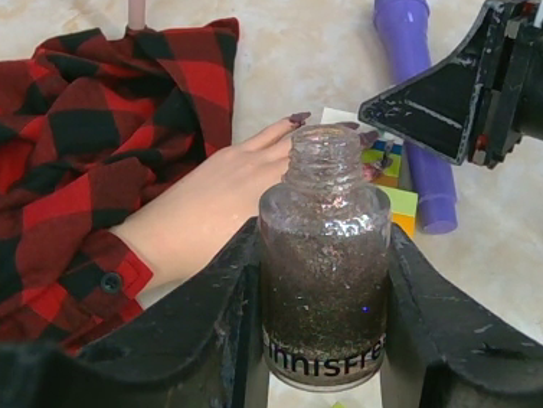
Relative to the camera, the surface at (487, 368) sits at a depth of 2.6 in.
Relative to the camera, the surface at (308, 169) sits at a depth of 4.0 in.
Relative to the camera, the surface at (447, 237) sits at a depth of 18.1 in.
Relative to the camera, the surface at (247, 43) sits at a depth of 21.3 in.
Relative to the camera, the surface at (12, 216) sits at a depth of 14.1 in.
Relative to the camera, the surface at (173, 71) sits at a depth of 17.8 in.
